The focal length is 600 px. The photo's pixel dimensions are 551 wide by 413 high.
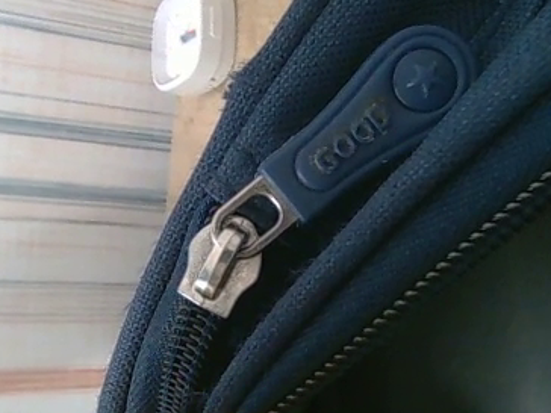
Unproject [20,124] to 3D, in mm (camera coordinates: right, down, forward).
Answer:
(-282, -91, 639)

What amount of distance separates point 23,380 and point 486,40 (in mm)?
710

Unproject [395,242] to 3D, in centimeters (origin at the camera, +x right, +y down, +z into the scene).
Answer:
(1.3, 0.4, 6.8)

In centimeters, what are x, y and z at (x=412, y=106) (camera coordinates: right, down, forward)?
(1.5, -1.1, 7.0)

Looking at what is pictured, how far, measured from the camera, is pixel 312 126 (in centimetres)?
7.4

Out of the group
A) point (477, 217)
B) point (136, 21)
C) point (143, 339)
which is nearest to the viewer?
point (477, 217)

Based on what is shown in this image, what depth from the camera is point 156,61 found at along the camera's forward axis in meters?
0.568

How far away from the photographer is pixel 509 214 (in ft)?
0.213

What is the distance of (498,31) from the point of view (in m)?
0.072

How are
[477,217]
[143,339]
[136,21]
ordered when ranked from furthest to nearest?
[136,21], [143,339], [477,217]

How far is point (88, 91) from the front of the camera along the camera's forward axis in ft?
2.203

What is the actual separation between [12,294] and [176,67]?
32.7 centimetres

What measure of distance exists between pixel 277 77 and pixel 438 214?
0.026 m

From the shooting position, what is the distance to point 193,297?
78mm

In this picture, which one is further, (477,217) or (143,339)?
(143,339)

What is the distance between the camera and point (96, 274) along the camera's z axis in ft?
2.282

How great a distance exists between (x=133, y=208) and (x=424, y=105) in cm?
66.7

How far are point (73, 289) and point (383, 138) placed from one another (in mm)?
670

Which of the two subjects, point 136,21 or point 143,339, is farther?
point 136,21

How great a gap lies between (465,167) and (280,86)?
0.025 metres

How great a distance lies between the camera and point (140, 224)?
71.5cm

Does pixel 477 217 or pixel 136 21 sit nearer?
pixel 477 217

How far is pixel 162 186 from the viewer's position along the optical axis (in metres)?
0.724
